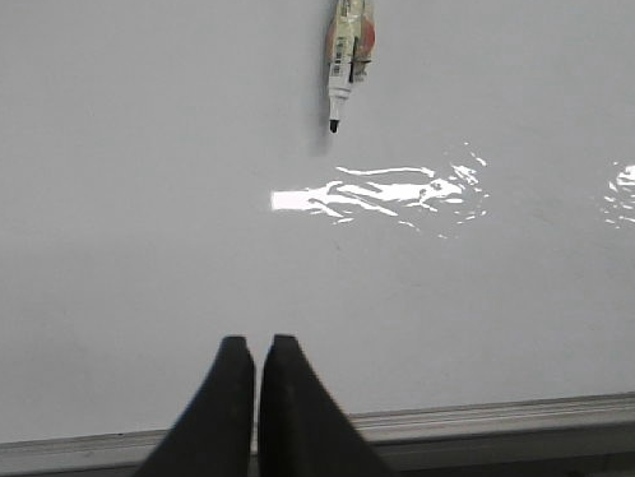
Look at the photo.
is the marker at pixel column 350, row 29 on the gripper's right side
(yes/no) Yes.
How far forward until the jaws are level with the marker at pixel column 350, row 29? 0.290 meters.
